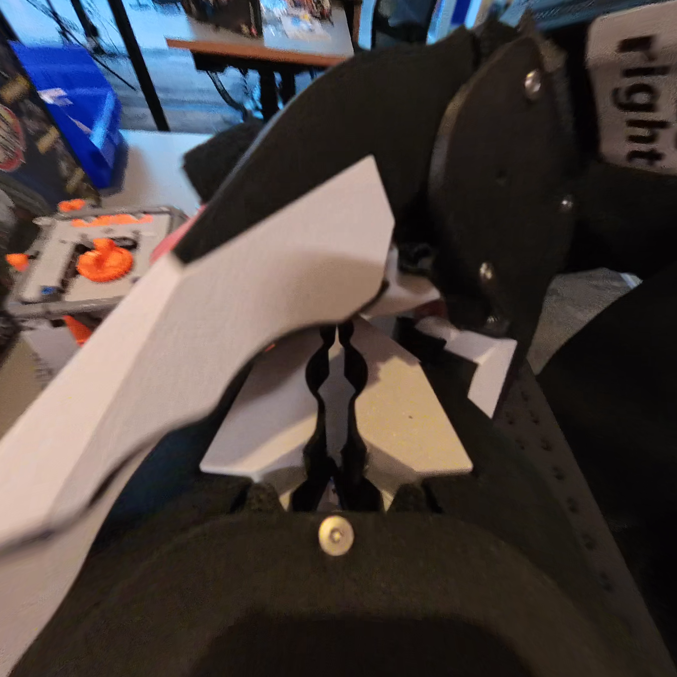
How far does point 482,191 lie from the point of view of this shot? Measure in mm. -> 68 mm.
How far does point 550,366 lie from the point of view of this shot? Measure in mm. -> 306 mm.
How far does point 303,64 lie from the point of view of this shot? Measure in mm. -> 1252 mm.
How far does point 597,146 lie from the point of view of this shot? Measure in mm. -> 79 mm.
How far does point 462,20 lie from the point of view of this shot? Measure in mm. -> 3410 mm.
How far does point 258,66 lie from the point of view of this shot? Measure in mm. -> 1232 mm.
